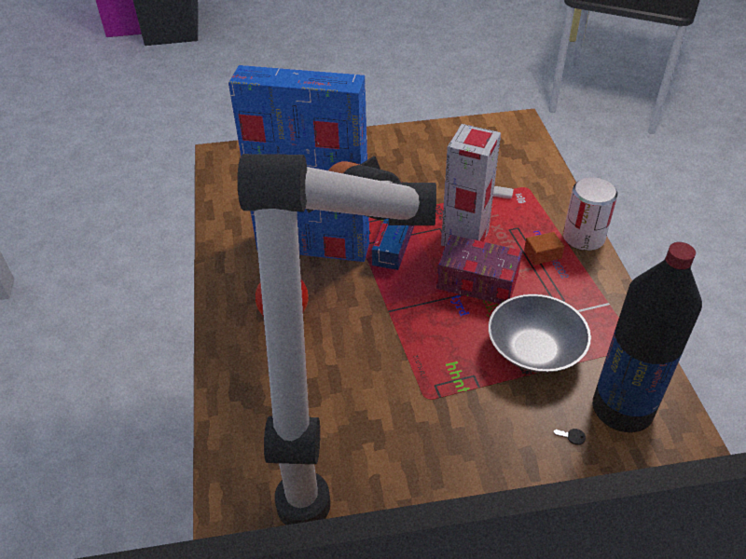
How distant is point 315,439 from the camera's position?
86.0 centimetres

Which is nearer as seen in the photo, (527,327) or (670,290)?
(670,290)

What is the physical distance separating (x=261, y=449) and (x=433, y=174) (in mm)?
675

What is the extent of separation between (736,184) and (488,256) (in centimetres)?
178.6

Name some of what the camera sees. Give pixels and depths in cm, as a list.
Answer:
- bottle [648, 342]: 93.3 cm
- box [478, 269]: 121.6 cm

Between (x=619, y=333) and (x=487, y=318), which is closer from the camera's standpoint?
(x=619, y=333)

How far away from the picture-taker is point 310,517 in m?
0.950

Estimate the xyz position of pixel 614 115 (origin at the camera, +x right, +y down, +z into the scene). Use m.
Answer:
(0.935, -0.635, 2.938)

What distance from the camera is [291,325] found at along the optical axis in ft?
2.564

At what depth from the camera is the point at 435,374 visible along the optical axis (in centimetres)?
114.1

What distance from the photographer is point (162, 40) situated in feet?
11.077

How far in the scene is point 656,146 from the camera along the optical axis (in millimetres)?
2793

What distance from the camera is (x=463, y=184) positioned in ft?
4.024

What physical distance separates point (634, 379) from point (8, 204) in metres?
2.320

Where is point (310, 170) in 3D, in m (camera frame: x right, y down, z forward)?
(-0.062, -0.108, 0.748)

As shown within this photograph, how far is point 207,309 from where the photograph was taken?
124.4 cm

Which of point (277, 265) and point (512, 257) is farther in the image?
point (512, 257)

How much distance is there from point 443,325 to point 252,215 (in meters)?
0.373
